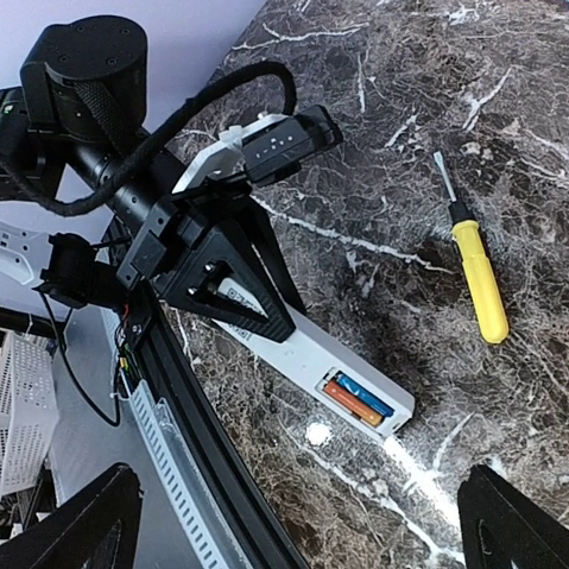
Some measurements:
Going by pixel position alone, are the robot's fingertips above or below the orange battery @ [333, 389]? below
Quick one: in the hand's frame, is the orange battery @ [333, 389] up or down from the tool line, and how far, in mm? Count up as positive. -81
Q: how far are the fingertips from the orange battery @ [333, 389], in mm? 162
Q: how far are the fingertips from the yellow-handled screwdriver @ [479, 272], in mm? 194
